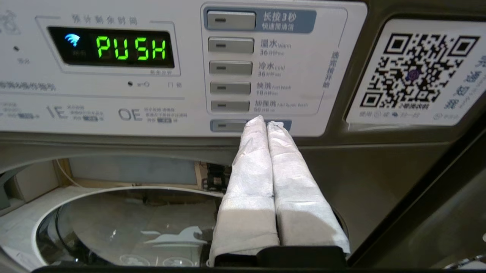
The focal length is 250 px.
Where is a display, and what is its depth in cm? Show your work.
Position in the image: (90, 46)
Edge pixels: (55, 45), (171, 50)
Apparent size = √((171 − 55)² + (50 − 45)²) = 116 px
Physical size ≈ 7.3 cm
Depth = focal length × physical size ÷ apparent size = 250 × 7.3 ÷ 116 = 15.7 cm
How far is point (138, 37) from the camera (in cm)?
15.6
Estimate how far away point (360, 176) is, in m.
0.261
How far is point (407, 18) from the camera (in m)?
0.160
